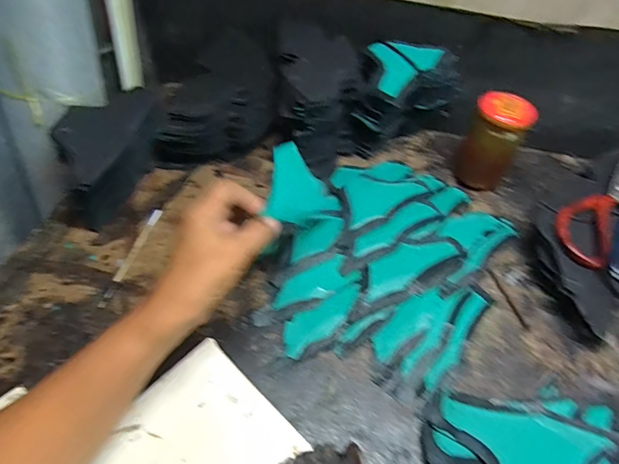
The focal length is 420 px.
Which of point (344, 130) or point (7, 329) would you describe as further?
point (344, 130)

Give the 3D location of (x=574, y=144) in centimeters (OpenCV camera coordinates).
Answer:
(39.1, -12.9, 61.8)

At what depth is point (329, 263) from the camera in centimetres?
44.6

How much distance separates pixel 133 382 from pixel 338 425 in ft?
0.57

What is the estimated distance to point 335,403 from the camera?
0.37 meters

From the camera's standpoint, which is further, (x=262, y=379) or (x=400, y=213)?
(x=400, y=213)

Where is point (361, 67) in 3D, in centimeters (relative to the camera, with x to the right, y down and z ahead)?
(6.7, -21.1, 53.9)

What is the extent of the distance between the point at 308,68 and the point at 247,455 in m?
0.42

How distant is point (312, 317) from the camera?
0.42 metres

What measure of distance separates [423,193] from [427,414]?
0.26m

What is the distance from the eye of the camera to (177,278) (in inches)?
11.45

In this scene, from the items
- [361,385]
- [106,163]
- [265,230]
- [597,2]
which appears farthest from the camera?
[597,2]

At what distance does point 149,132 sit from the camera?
49.4 centimetres

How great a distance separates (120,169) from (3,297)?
0.565 feet

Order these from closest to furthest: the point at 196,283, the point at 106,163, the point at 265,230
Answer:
the point at 196,283, the point at 265,230, the point at 106,163

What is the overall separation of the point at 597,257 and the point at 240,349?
36.8 centimetres

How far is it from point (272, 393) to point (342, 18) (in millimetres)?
487

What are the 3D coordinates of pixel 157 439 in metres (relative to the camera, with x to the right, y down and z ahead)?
(-0.119, 0.163, 0.329)

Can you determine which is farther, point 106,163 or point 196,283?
point 106,163

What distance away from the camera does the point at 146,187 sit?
526 mm

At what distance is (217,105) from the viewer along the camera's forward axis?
1.742ft

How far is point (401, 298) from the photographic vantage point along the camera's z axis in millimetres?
428

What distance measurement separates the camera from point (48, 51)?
1.553 ft
